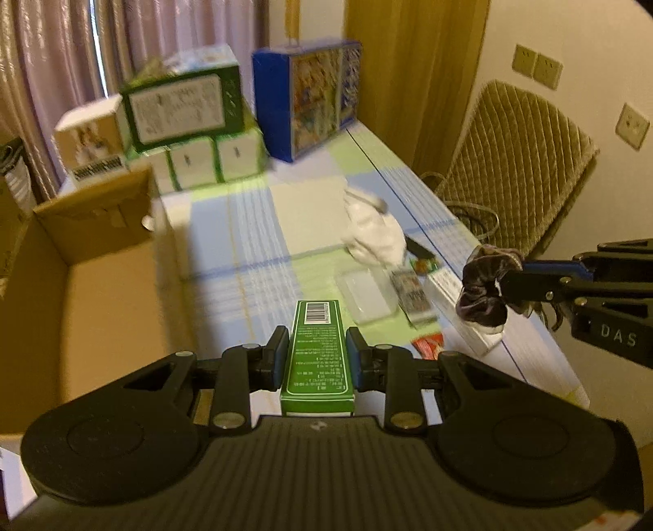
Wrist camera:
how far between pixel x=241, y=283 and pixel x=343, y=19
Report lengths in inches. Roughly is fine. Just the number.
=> 27
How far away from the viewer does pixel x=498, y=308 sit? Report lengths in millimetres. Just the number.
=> 188
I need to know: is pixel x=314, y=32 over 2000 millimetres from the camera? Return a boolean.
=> False
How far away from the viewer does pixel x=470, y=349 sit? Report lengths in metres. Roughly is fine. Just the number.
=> 0.34
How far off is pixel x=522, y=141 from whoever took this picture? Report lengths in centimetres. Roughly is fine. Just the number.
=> 68
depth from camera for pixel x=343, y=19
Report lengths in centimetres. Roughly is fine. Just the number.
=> 58
